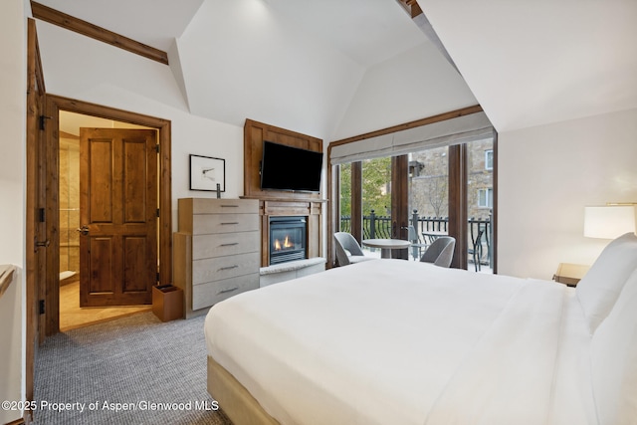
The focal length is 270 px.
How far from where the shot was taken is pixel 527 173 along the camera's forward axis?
2.80 meters

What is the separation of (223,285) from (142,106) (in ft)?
7.16

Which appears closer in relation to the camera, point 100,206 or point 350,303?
point 350,303

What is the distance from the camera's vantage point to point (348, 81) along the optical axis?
4.36m

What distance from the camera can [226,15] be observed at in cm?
287

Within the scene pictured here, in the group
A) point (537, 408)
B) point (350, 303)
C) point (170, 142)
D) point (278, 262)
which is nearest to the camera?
point (537, 408)

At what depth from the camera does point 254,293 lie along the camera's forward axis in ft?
5.21

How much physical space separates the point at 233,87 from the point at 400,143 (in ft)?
7.85

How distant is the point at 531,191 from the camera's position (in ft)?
9.09

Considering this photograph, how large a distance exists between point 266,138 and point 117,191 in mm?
2027

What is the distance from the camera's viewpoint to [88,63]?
263 cm

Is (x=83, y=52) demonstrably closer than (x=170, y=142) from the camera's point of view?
Yes

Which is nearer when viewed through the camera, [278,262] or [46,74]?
[46,74]

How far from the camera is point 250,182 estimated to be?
393 cm

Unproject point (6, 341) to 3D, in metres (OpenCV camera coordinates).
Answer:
(-1.56, 0.65, 1.37)

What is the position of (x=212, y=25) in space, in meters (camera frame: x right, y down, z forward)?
(-1.11, -1.96, 2.87)

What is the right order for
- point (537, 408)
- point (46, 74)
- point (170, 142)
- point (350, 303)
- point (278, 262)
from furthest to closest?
point (278, 262), point (170, 142), point (46, 74), point (350, 303), point (537, 408)

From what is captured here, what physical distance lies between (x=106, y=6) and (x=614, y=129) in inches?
182

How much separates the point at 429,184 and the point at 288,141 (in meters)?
2.27

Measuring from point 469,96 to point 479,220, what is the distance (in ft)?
5.14

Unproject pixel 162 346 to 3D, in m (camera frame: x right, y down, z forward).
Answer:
(-1.32, 1.14, 2.32)

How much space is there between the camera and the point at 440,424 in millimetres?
673

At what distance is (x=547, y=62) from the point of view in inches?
83.4
